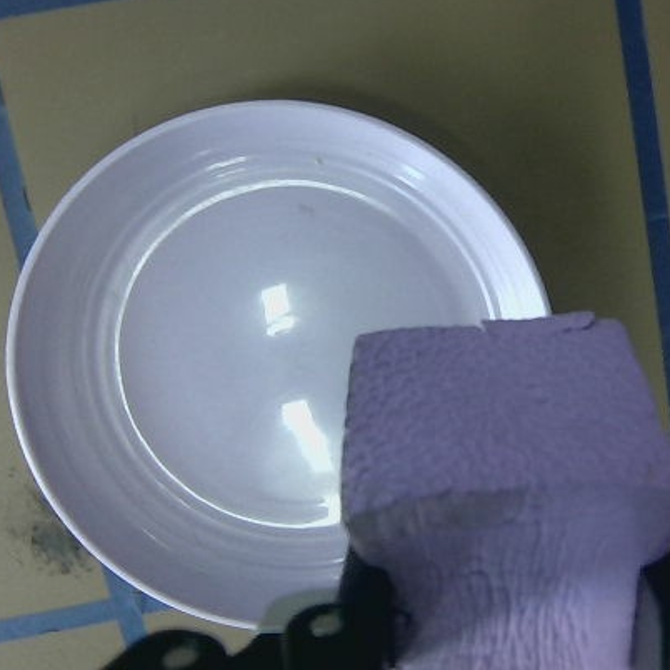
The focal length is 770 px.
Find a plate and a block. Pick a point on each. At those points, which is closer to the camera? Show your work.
Plate: at (204, 354), depth ≈ 29.7 cm
Block: at (505, 492), depth ≈ 12.2 cm
Depths: 12.2 < 29.7
Closer: block
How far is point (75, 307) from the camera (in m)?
0.280
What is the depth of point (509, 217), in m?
0.298
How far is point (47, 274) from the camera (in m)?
0.270
